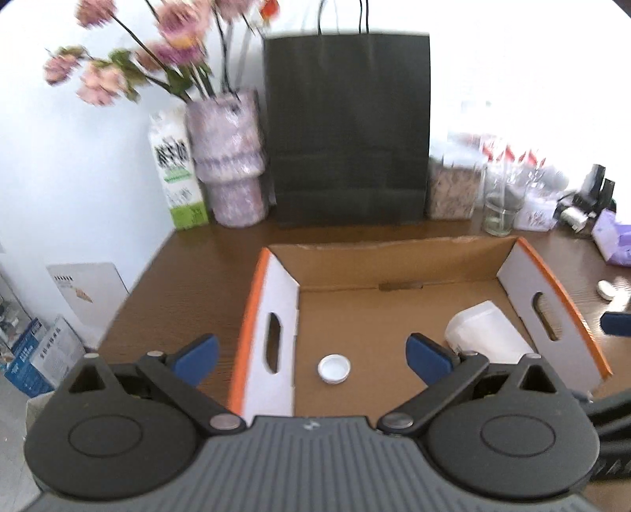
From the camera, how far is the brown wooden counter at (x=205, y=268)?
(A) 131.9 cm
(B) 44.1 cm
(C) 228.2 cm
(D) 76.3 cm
B

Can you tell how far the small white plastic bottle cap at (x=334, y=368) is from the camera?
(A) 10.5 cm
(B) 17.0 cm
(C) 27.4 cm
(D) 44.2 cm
C

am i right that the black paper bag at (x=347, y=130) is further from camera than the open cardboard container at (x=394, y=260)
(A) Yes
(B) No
A

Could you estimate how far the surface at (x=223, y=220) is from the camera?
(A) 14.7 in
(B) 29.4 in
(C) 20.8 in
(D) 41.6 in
C

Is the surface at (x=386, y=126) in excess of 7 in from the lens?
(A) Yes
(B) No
A

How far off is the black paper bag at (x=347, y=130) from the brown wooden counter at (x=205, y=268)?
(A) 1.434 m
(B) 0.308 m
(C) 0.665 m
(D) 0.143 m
B

